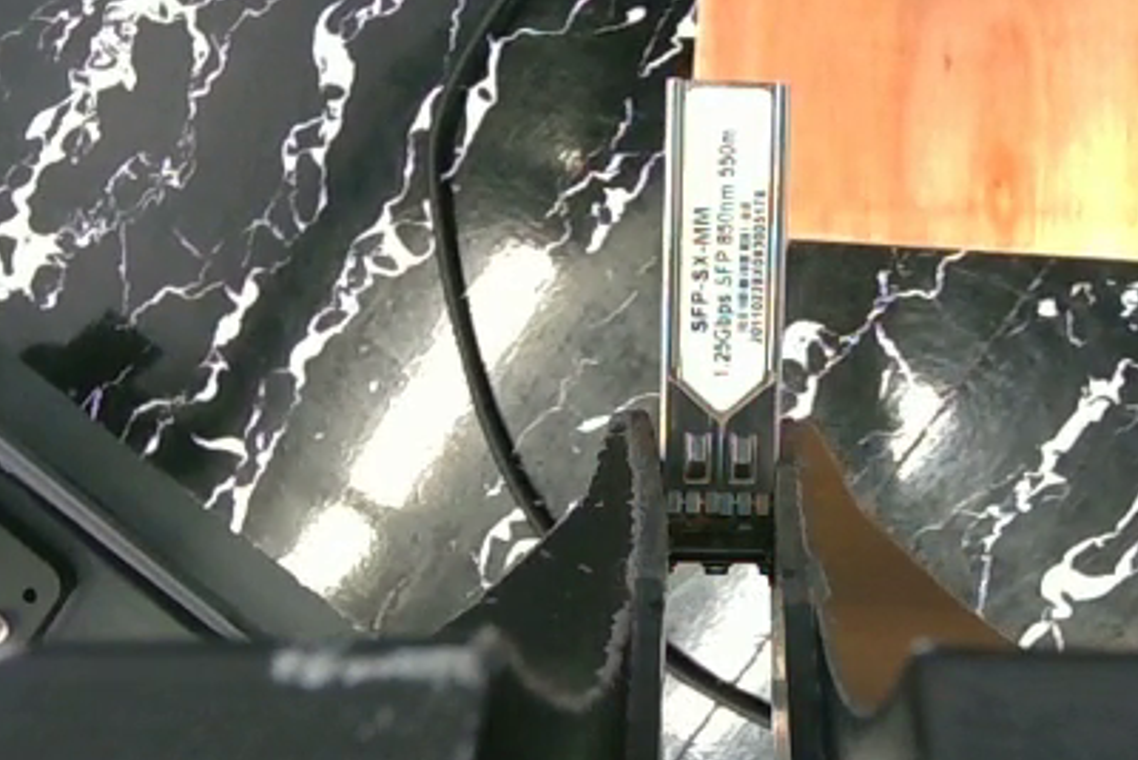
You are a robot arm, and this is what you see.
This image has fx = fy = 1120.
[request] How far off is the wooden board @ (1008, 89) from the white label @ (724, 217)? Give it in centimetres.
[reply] 29.5
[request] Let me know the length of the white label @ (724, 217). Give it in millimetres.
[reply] 37
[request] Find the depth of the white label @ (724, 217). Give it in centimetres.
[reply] 12.6
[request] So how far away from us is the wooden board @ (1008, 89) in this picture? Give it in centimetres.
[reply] 39.6
